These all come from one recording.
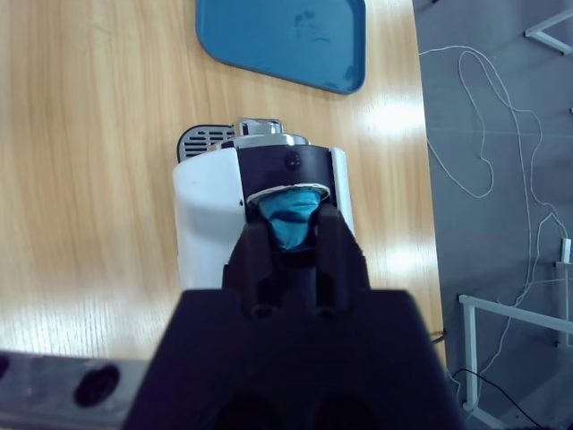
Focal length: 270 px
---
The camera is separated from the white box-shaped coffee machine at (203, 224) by 12.2 cm.
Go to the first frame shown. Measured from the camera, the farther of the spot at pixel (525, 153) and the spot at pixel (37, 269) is the spot at pixel (525, 153).
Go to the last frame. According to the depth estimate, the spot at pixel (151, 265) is 29.3 cm from the camera.
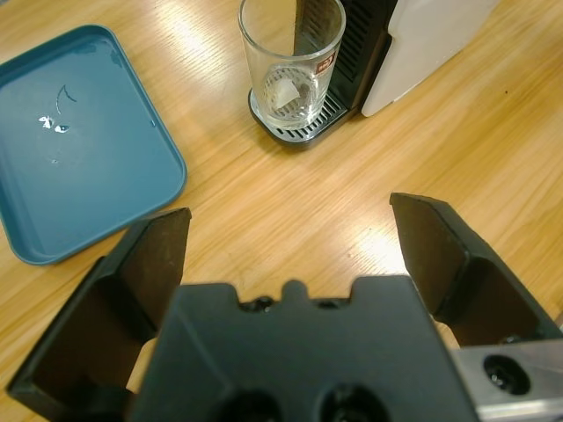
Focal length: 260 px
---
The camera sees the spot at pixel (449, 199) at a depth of 26.7 cm.
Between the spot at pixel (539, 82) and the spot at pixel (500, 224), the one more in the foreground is the spot at pixel (500, 224).
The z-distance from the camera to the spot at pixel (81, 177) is 25.3 cm.
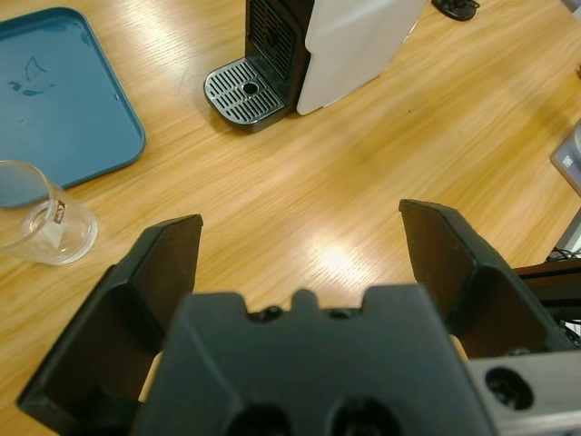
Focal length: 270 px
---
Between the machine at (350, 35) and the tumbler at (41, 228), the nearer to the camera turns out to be the tumbler.
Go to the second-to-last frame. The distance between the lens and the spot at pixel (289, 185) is 26.3 cm.
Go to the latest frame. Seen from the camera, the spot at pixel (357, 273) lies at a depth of 32.9 cm.
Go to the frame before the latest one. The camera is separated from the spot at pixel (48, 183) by 25.0 cm.
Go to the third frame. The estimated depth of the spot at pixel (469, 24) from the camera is 51.1 cm.
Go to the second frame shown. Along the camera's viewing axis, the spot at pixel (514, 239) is 26.0 cm out.
